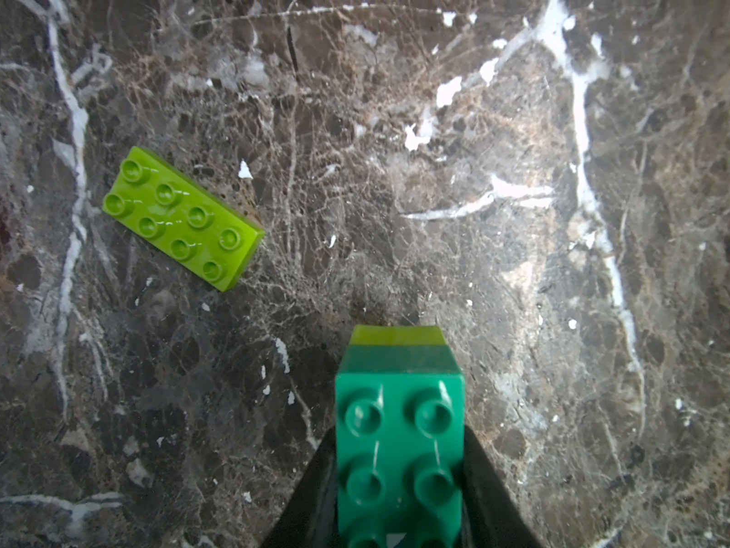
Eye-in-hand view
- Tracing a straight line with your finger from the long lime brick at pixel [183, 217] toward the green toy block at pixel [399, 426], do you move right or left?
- Right
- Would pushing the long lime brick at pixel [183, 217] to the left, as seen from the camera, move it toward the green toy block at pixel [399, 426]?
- No
